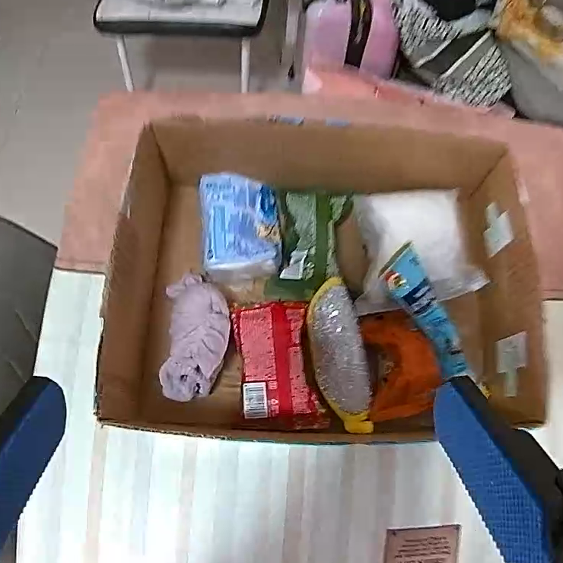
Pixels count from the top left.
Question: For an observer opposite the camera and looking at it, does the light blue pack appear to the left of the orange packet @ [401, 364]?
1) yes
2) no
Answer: 2) no

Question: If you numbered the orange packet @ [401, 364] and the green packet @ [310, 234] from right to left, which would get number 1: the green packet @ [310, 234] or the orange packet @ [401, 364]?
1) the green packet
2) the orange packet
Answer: 2) the orange packet

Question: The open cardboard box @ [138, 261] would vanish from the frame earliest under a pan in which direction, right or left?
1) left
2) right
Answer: 2) right

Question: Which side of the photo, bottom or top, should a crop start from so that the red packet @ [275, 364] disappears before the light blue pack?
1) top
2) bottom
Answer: 2) bottom

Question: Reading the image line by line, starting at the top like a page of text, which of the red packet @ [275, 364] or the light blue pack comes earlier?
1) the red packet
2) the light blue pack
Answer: 2) the light blue pack

